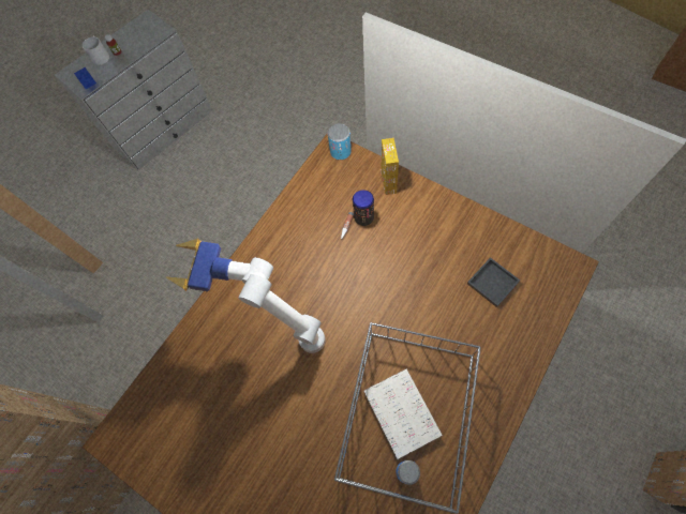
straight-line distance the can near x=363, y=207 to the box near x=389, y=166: 0.15 m
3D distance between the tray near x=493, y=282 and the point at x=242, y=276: 0.76 m
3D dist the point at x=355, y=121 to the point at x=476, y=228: 1.53 m
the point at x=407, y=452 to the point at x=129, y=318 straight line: 1.73 m
